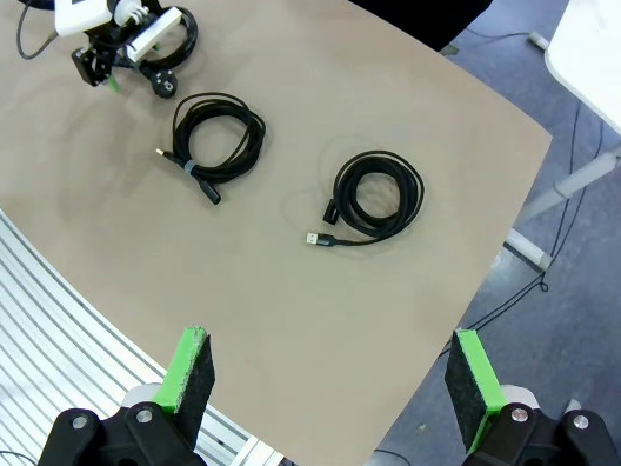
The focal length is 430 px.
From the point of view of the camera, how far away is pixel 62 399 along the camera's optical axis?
602mm

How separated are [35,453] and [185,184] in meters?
0.563

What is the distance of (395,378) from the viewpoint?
0.500 m

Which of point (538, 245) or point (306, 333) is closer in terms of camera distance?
point (306, 333)

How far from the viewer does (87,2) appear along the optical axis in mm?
363

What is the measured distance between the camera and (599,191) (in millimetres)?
1536

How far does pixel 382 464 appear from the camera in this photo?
1.298 m

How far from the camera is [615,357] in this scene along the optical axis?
137.6cm

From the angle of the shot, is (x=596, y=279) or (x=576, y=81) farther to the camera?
(x=596, y=279)

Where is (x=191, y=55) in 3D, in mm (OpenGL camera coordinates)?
(-181, 266, -591)

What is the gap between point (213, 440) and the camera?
0.606 m

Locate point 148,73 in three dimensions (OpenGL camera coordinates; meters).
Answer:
(-0.234, 0.229, -0.557)

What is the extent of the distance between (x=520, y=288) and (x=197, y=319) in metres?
1.310

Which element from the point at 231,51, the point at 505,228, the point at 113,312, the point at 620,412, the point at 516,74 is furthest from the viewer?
the point at 516,74

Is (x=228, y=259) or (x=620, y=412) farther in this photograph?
(x=620, y=412)

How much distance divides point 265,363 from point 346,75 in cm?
41.0

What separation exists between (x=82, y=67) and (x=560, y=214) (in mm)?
1666

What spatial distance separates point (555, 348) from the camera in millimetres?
1389

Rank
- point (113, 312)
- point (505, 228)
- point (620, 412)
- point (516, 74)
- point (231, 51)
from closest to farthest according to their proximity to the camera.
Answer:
point (113, 312) < point (505, 228) < point (231, 51) < point (620, 412) < point (516, 74)

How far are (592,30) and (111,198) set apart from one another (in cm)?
93.2

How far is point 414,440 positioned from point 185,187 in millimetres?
1210

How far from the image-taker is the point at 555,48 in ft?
2.119

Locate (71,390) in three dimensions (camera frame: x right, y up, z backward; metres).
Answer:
(-0.402, -0.264, -0.607)
